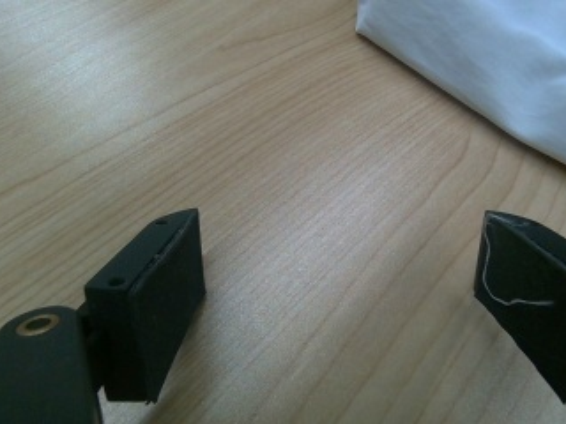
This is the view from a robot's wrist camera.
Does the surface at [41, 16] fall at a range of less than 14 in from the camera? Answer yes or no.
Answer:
yes
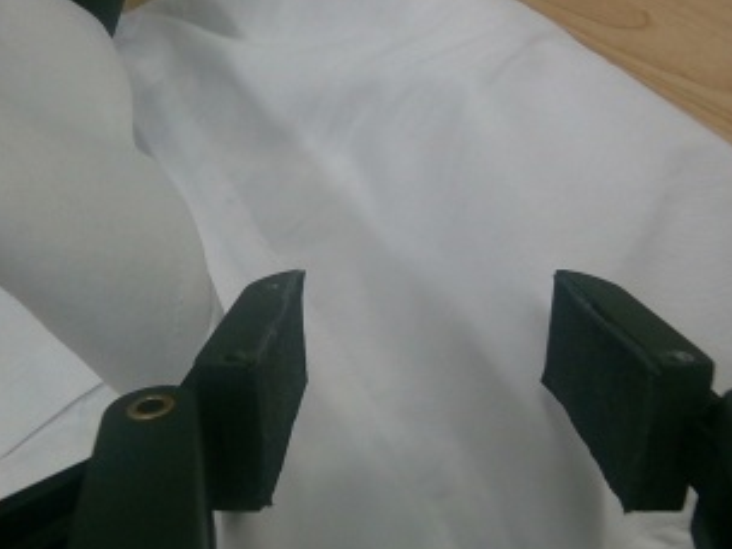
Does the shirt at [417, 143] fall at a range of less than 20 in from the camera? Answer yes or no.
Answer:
yes
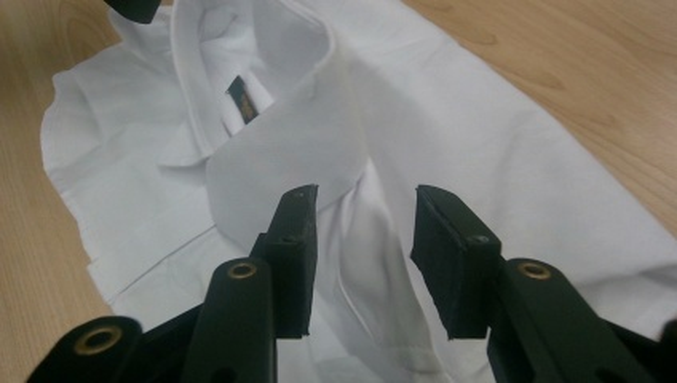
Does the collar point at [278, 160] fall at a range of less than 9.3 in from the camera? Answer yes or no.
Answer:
yes
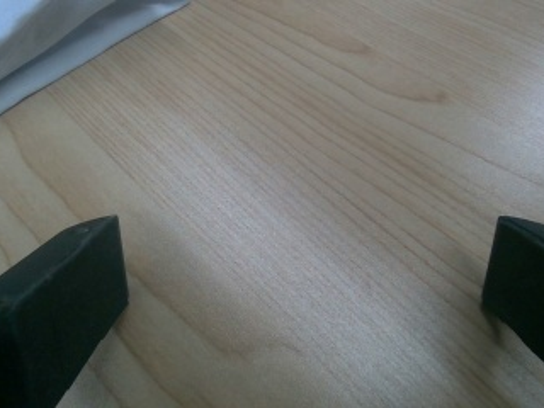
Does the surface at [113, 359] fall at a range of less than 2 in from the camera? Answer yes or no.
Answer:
no
